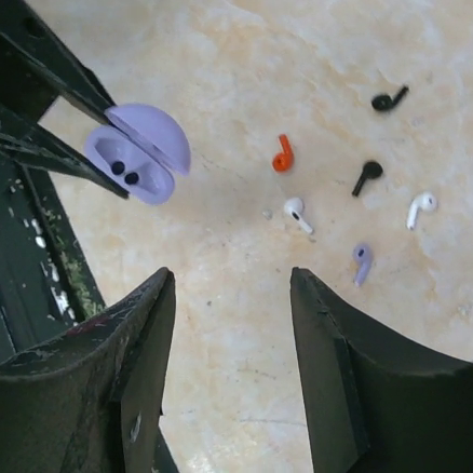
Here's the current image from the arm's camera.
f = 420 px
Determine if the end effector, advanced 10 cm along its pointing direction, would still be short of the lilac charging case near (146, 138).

no

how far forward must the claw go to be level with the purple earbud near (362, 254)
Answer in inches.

4.4 in

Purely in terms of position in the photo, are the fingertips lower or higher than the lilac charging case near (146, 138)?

lower

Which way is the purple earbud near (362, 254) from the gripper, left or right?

right

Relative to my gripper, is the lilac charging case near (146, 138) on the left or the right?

left

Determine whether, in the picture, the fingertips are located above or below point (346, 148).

below

